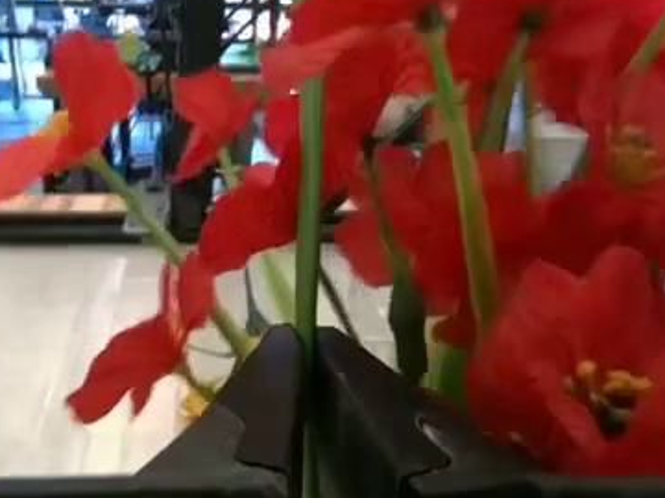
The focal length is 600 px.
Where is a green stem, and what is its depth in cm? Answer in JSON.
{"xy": [494, 135], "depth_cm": 10.3}
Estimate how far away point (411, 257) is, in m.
0.11
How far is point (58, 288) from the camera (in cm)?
65.8
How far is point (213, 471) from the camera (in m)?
0.06
